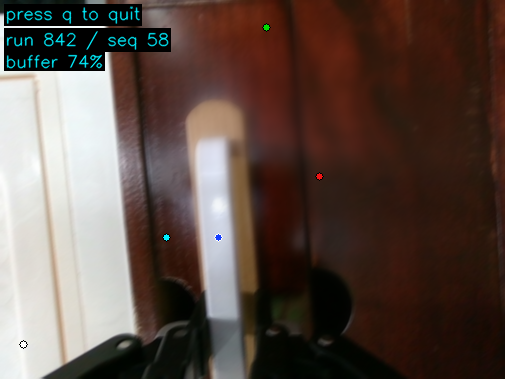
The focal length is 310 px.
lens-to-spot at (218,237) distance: 12.4 centimeters.
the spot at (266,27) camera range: 15.0 centimeters.
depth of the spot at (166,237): 15.9 centimeters.
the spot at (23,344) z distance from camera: 16.4 centimeters.
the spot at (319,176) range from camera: 15.4 centimeters.
